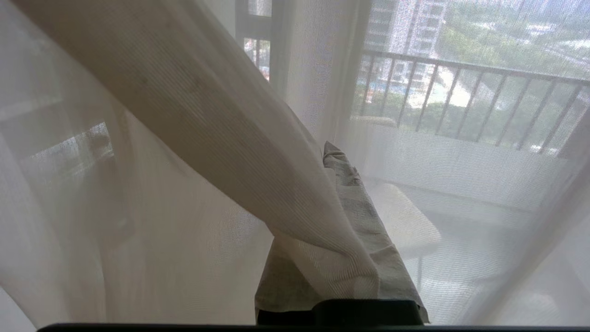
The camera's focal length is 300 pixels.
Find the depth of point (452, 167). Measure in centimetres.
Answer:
About 41.0 centimetres.
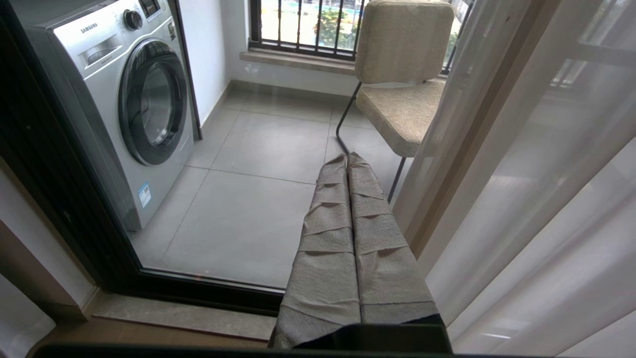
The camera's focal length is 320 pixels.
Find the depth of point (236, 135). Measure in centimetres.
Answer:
About 178.1 centimetres.
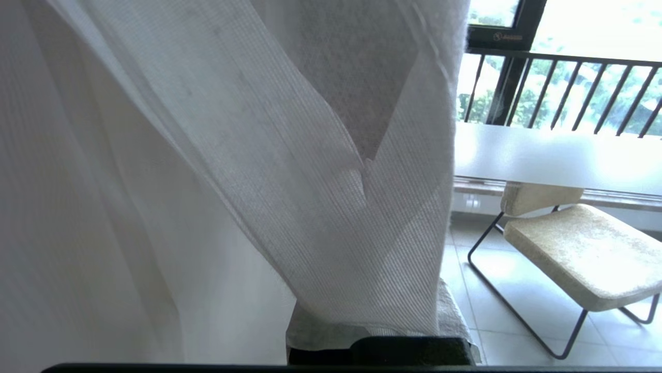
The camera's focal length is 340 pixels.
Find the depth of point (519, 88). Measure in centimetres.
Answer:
About 183.4 centimetres.
